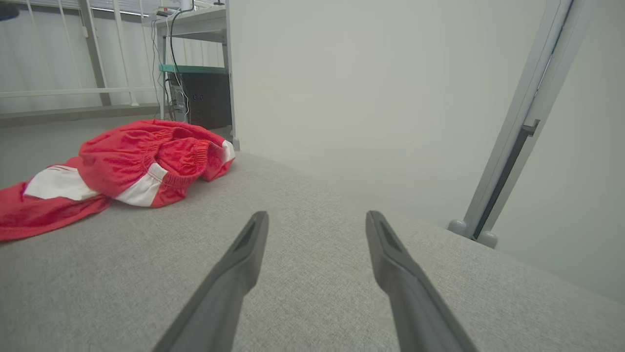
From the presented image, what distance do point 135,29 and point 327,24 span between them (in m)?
2.581

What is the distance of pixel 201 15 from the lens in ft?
3.587

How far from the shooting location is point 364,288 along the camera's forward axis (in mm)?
205

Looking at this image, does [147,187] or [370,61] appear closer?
[147,187]

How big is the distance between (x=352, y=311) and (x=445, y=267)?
123 mm

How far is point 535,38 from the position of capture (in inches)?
16.71

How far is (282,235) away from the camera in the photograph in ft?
0.860

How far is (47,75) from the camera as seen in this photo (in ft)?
6.281

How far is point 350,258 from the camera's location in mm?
240

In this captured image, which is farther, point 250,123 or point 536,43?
point 250,123

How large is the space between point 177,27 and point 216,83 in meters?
0.738

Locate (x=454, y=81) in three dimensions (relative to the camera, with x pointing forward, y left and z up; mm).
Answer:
(529, -315, 251)

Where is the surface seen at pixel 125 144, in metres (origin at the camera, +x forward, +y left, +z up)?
(0.319, 0.251, 0.068)

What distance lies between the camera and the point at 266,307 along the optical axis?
0.181 metres

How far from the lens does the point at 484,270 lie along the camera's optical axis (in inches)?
9.91

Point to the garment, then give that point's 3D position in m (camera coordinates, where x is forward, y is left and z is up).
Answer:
(127, 171), at (0.287, 0.224, 0.028)

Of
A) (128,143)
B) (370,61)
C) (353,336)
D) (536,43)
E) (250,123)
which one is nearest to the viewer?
(353,336)

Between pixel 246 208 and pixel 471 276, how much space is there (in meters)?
0.261
